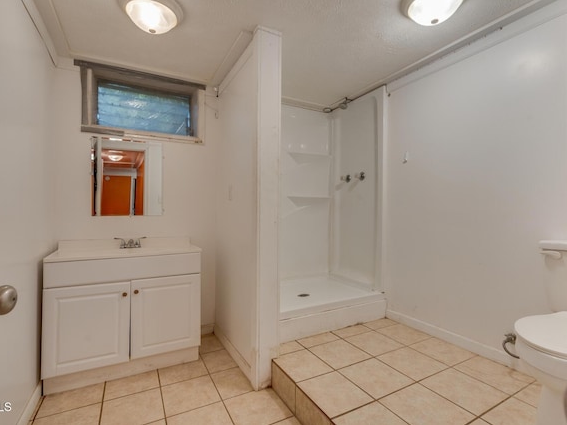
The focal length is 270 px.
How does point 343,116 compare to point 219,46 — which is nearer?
point 219,46

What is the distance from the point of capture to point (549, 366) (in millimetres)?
1043

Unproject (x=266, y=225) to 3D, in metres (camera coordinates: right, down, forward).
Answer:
(-0.11, 0.08, 1.74)

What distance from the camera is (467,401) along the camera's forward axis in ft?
4.63

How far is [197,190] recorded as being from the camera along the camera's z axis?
8.08 ft

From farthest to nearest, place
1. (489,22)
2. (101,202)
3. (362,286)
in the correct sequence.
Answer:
(362,286)
(101,202)
(489,22)

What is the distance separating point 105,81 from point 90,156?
2.05ft

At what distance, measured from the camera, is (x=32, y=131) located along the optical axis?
1.51 m

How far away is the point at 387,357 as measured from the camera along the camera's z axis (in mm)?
1818

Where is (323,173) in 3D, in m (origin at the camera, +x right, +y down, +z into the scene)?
(0.47, -0.46, 3.25)

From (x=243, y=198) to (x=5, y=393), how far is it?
149 centimetres

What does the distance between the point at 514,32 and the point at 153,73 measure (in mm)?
2521

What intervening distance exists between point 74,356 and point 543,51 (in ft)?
10.9

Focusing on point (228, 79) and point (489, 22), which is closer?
point (489, 22)

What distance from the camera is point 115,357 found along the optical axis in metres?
1.77

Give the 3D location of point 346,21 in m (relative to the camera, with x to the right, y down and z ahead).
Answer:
(0.38, -1.16, 1.67)

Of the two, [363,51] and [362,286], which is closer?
[363,51]

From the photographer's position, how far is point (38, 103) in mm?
1609

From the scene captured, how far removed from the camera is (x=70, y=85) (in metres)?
2.01

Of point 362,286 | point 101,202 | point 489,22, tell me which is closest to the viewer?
point 489,22

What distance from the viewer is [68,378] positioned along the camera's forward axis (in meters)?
1.69

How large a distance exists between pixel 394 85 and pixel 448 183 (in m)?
1.03

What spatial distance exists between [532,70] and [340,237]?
2.08 m
